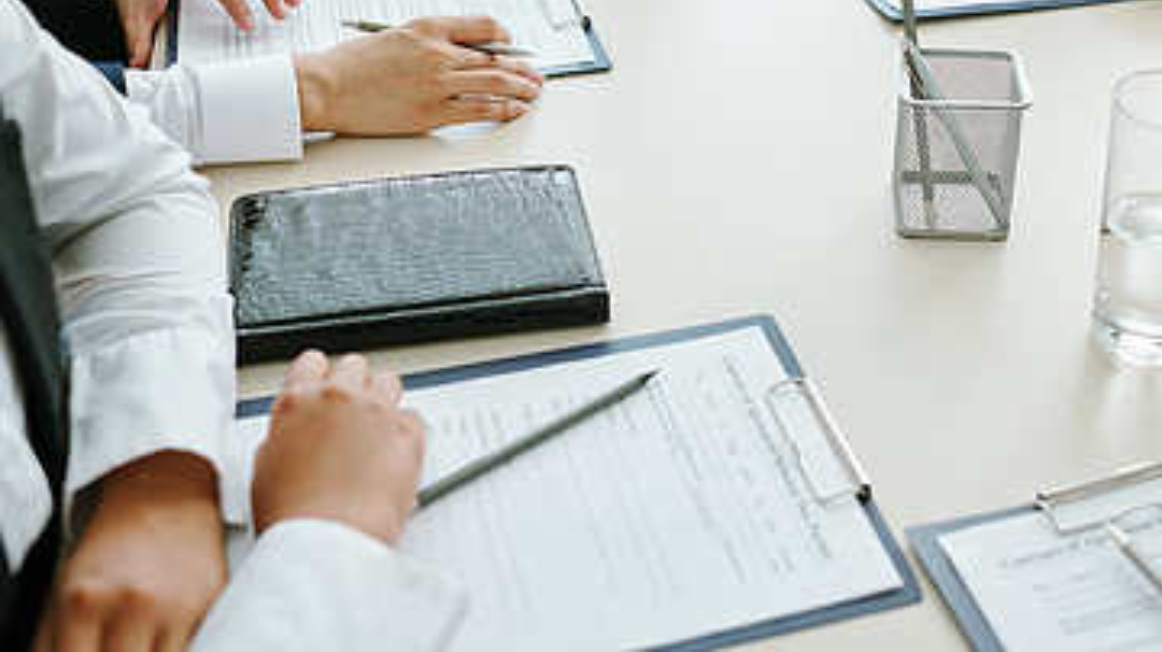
**Question:** dist the black leather notebook seen at <411, 263> to the white document seen at <398, 1>? [centimetres] Return JSON.
**Answer:** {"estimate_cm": 33.3}

**Question:** Looking at this picture, how long is the black leather notebook seen at <411, 263>? [centimetres] Return JSON.
**Answer:** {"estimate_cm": 18.1}

**Question:** Which of the white document seen at <398, 1> and the black leather notebook seen at <411, 263> is the camera farther from? Return JSON.
**Answer:** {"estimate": "white document"}

